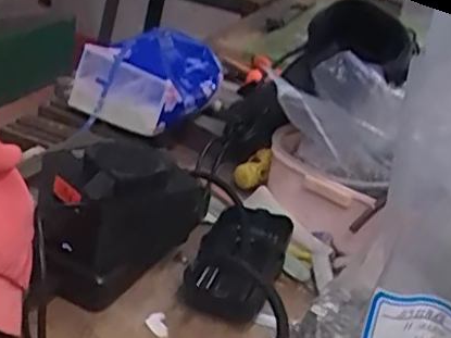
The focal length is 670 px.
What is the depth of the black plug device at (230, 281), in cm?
43.7
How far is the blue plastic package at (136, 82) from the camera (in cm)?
60.1
